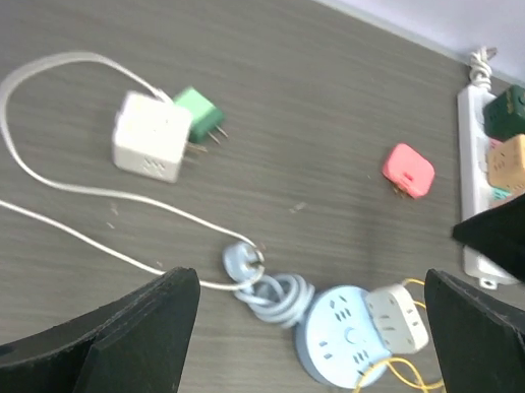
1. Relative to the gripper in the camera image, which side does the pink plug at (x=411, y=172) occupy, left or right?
right
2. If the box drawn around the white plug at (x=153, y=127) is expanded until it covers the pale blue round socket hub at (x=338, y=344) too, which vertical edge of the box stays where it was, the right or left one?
left
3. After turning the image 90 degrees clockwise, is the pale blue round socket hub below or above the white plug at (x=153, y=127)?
below
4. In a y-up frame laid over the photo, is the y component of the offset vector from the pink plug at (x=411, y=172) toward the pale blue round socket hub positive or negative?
negative
